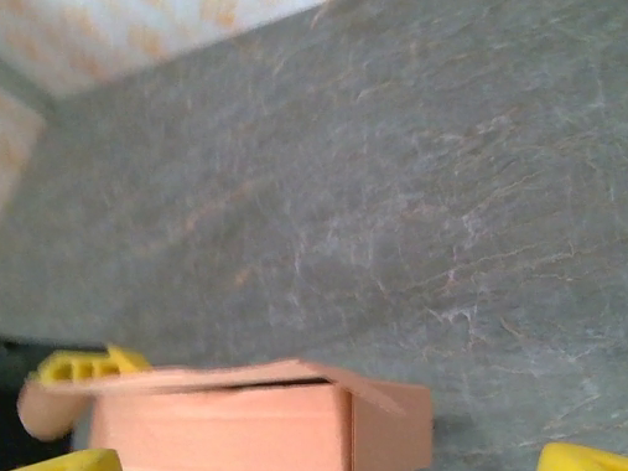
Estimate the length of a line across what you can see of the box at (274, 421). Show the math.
Actual size ≈ 18.0 cm
Endpoints: (94, 408), (431, 434)
Size in the image = √((431 − 94)² + (434 − 408)²) = 338 px
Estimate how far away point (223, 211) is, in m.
0.49
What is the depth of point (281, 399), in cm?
19.2
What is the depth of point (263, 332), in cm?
40.8
